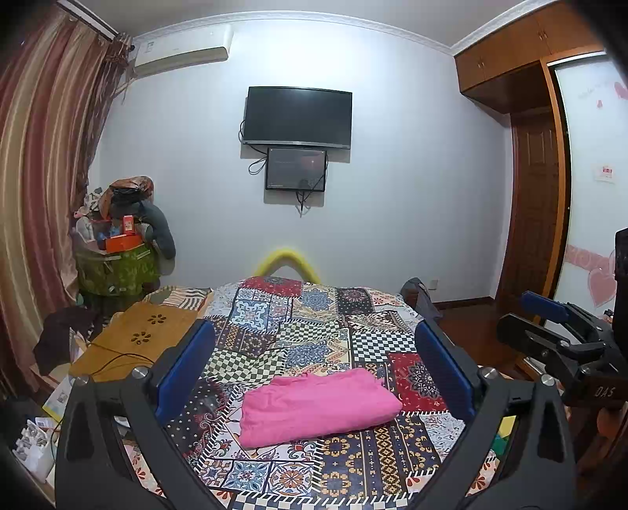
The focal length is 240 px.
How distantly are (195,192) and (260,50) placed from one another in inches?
48.75

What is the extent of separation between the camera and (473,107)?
1.62 m

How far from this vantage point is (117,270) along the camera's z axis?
114.6 centimetres

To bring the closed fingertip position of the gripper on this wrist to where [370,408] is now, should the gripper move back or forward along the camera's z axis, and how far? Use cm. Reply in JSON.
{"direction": "forward", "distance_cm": 19.8}

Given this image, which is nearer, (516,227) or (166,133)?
(166,133)

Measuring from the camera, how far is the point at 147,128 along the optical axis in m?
1.37

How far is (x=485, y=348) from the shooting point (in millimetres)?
1426

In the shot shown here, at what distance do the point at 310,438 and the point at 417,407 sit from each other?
22.5 cm

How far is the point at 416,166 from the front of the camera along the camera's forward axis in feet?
5.58

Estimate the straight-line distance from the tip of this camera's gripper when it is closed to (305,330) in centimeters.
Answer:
66.5

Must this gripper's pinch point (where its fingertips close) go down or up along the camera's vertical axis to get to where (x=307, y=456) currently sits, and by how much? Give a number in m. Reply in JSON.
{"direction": "down", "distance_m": 0.268}

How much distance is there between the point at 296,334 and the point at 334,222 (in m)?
1.12

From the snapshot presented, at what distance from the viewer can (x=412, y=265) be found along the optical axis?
1.90 metres

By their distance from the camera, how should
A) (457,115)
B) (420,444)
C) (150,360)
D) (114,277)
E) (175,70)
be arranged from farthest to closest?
1. (457,115)
2. (175,70)
3. (114,277)
4. (150,360)
5. (420,444)

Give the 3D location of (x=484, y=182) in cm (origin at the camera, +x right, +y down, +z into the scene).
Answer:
(160.4, -67.5, 180.9)

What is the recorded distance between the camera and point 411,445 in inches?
10.68

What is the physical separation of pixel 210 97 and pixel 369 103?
1200mm

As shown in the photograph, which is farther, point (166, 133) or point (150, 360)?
point (166, 133)

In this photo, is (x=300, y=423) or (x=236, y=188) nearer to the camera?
(x=300, y=423)

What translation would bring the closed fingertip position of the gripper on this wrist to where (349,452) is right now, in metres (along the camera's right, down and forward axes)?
(0.052, 0.263, 0.136)

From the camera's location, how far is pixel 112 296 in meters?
1.17

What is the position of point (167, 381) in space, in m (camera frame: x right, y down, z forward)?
(-0.055, 0.047, 0.067)

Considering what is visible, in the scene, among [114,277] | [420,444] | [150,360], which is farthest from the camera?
[114,277]

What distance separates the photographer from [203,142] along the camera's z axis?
1.48 metres

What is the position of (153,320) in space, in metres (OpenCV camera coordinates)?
(-0.611, 0.255, 0.736)

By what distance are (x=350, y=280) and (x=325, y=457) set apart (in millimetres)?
1620

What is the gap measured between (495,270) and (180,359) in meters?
2.81
